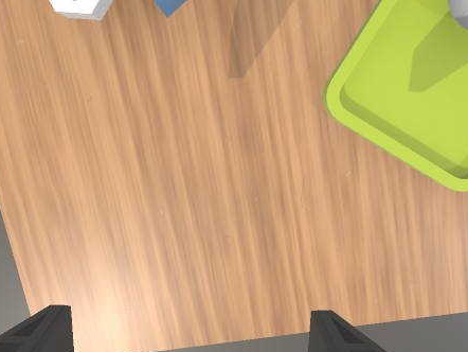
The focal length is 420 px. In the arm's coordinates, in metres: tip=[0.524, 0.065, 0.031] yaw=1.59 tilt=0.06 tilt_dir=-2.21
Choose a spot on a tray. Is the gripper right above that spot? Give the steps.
Tray: at (441, 89)
Where the gripper would land: (210, 228)
Offset right in the picture ~ 0.121 m
Offset up in the picture ~ 0.081 m
Picture right, in the arm's axes = (cos(yaw), sin(yaw)) = (cos(1.59), sin(1.59)) = (-0.019, 1.000)
Picture up, in the arm's axes = (-sin(yaw), cos(yaw)) = (-1.000, -0.019)
Move = offset right * picture right + offset up * picture up = 0.121 * (-0.019, 1.000) + 0.081 * (-1.000, -0.019) = (-0.083, 0.119) m
New position = tip + move = (0.524, 0.065) + (-0.083, 0.119) = (0.441, 0.184) m
Distance to move = sqrt((-0.083)**2 + 0.119**2) = 0.145 m
Lined up (within 0.02 m)? 0.145 >= 0.02, so no
